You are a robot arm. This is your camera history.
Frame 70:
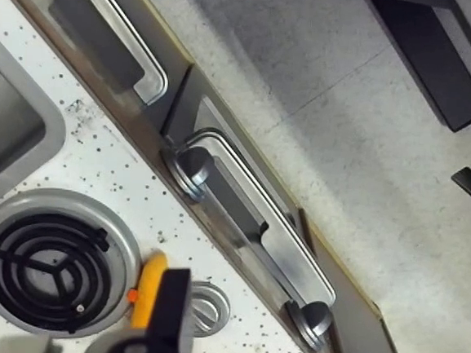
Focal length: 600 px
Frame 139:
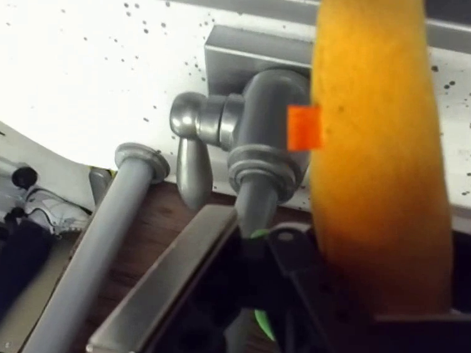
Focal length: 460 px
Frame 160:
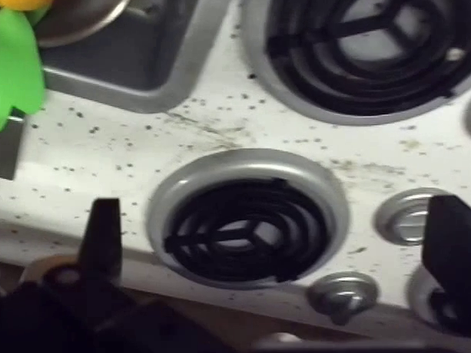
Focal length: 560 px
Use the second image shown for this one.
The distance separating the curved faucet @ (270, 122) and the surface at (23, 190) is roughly 1.810 m.
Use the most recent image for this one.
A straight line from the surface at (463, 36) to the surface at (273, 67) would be 0.088 m long.
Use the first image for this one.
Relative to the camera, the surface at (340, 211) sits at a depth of 1.057 m.
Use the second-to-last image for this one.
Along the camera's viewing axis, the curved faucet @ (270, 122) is 0.231 m out.
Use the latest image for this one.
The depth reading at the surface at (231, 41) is 0.285 m.
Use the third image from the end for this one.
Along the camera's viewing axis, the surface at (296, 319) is 0.524 m out.
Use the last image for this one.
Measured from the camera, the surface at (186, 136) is 0.330 m away.
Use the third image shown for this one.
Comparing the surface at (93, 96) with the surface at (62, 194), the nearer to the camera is the surface at (93, 96).
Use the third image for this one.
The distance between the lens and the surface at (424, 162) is 0.341 m.
